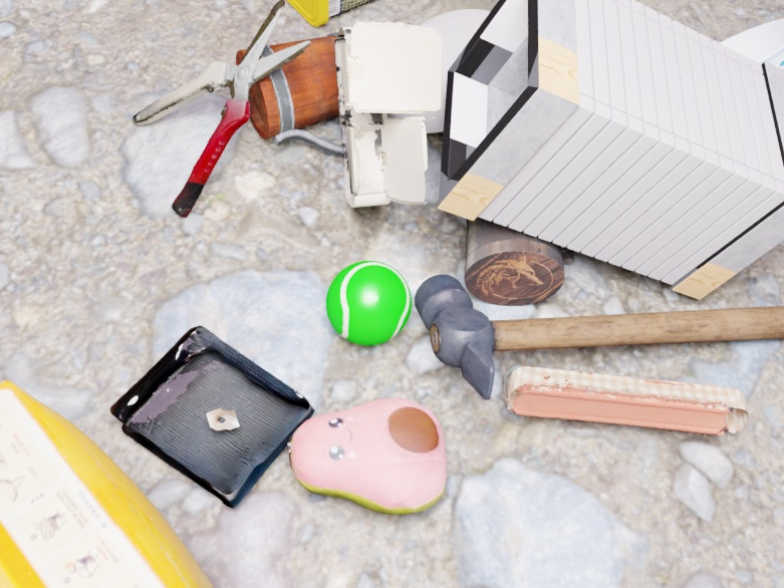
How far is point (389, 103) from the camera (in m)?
0.681
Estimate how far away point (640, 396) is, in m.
0.675
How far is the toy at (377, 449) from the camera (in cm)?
64.5
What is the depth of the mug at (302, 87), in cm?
82.0
